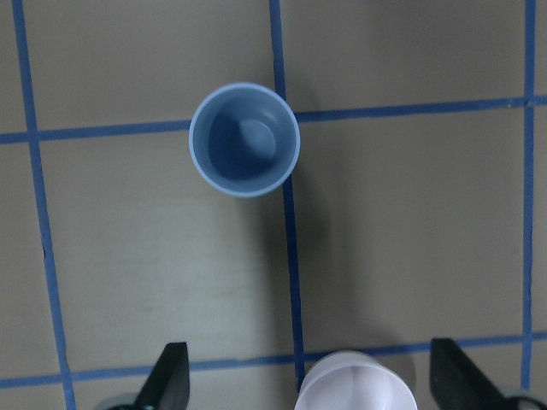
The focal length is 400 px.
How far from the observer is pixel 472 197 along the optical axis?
15.63 inches

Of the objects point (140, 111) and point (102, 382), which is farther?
point (102, 382)

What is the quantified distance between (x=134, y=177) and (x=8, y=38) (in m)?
0.171

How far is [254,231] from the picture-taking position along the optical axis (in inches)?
15.59

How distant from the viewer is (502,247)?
0.403m

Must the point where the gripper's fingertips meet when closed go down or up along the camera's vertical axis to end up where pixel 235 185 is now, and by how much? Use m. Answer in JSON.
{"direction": "up", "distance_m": 0.074}

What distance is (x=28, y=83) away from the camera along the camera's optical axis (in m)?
0.373

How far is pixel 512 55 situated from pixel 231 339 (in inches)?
15.55

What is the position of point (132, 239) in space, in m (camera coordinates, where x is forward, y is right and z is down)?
(0.394, -0.142, 0.033)

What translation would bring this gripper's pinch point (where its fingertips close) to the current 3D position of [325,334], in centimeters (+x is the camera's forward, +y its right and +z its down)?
(24.9, 3.9, 7.5)

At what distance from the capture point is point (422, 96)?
1.261 feet

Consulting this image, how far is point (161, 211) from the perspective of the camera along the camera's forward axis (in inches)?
15.42

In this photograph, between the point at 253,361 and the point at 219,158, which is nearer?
the point at 219,158

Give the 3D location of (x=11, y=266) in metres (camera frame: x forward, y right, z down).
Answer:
(0.394, -0.263, 0.060)

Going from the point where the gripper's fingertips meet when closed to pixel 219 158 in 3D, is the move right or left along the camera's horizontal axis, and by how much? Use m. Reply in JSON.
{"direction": "left", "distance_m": 0.065}

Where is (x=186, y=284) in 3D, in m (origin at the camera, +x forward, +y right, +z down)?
(0.400, -0.090, 0.079)

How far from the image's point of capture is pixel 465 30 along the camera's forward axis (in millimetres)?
378

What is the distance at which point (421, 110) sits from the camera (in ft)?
1.266

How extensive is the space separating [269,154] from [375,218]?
0.124 m

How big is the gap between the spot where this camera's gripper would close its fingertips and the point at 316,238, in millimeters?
241

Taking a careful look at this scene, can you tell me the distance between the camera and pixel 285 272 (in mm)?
401

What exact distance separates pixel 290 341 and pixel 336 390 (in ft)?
0.236

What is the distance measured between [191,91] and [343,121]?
5.84 inches

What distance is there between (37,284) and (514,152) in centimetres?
49.4
